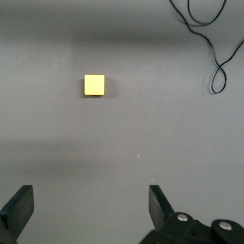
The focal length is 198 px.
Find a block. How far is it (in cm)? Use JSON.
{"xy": [93, 85], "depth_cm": 50.5}
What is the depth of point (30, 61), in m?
0.54
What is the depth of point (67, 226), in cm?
62.4
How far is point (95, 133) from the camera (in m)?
0.57
